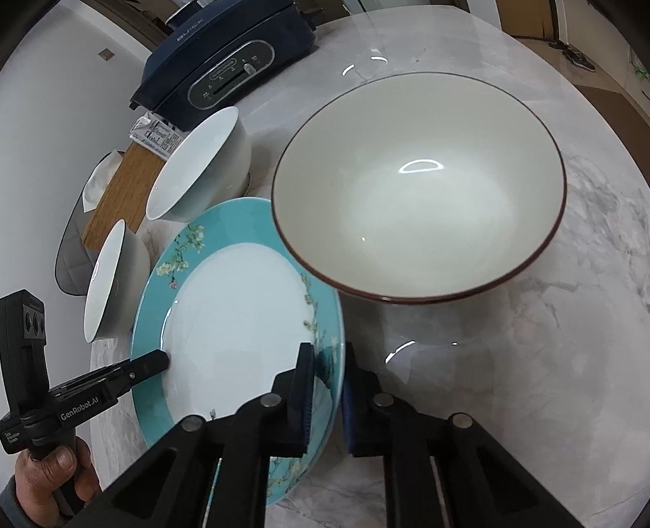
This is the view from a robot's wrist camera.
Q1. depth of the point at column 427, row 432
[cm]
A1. 6.2 cm

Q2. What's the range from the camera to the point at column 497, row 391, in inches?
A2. 3.4 in

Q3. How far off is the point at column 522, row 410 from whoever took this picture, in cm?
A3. 7.7 cm

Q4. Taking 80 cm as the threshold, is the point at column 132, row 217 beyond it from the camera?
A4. No

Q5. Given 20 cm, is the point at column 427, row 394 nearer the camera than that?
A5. Yes

